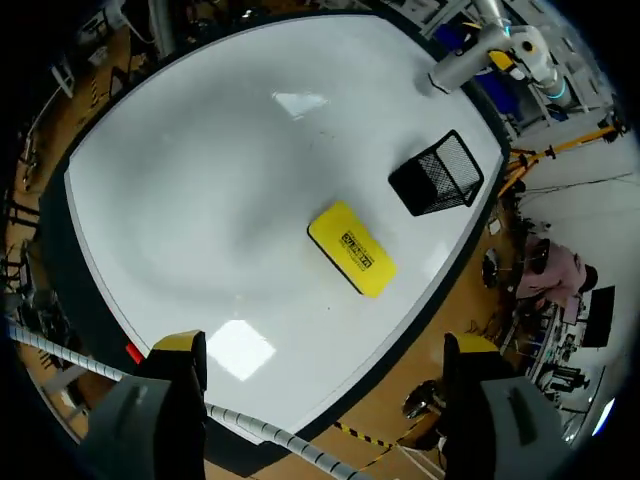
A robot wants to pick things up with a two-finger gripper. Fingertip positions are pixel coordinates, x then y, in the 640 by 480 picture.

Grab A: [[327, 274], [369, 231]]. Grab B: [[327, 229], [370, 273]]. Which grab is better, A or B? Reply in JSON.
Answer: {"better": "A", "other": "too_narrow"}

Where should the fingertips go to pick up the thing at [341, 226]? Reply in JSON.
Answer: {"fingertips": [[319, 273], [378, 234]]}

